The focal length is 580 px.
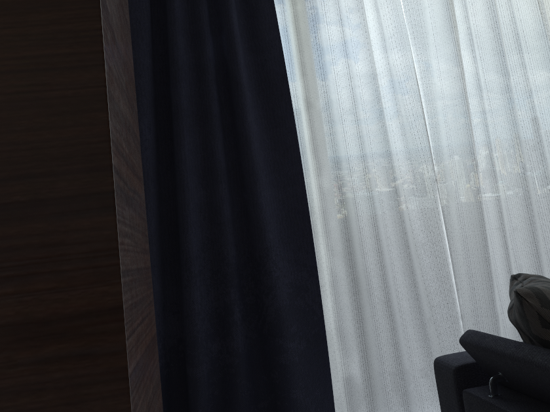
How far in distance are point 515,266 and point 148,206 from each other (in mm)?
1621

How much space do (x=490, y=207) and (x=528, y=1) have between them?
3.36 ft

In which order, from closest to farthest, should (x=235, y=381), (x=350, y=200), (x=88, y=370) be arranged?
(x=88, y=370), (x=235, y=381), (x=350, y=200)

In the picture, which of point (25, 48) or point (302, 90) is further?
point (302, 90)

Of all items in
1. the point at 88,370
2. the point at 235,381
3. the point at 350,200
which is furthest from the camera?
the point at 350,200

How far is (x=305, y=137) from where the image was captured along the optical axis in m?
2.53

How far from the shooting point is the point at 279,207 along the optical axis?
7.95ft

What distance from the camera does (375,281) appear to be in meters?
2.52

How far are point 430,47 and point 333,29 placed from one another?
0.46 m

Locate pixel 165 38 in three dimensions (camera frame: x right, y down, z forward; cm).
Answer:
(-48, -73, 245)

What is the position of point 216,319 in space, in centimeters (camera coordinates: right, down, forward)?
(-23, 44, 236)

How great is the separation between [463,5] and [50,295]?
2512mm

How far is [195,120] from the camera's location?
94.5 inches

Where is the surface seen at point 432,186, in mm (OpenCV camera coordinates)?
(693, -88, 2575)

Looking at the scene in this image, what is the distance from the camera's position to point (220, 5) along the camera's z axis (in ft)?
8.05

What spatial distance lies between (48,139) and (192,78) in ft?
5.76

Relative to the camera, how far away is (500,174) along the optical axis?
8.75 feet

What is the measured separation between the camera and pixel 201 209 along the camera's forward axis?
2.37 metres

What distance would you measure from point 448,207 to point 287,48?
100 centimetres

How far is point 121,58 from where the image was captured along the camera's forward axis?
0.96 m

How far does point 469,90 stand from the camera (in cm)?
268

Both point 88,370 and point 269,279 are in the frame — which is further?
point 269,279

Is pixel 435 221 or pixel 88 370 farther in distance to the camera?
pixel 435 221
